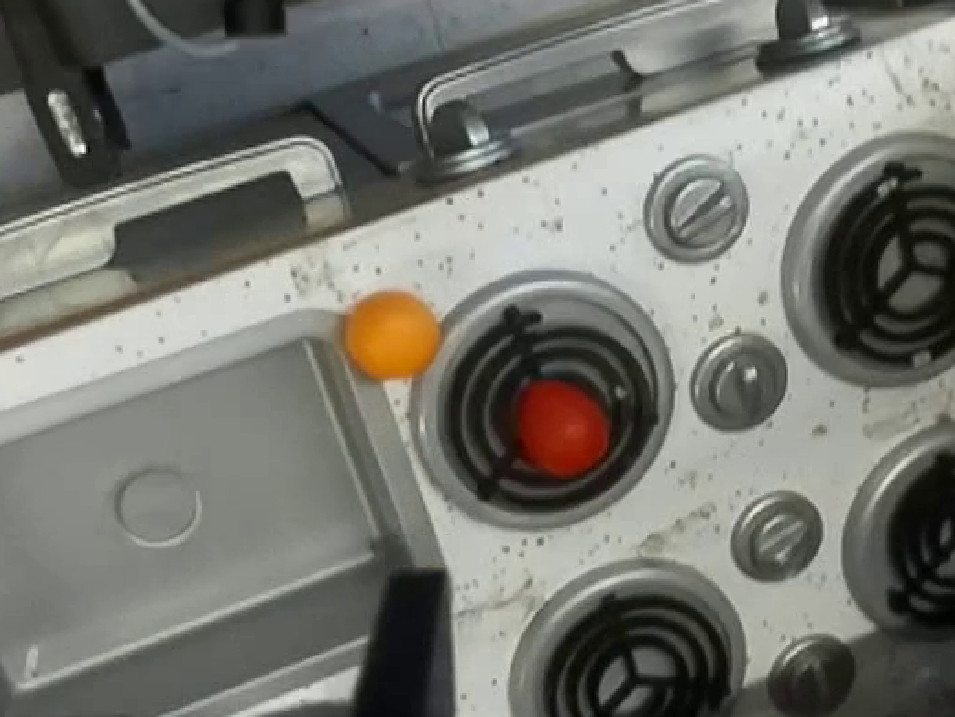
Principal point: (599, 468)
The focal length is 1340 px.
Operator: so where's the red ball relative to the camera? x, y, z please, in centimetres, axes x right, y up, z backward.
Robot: (-1.2, 2.0, -62.8)
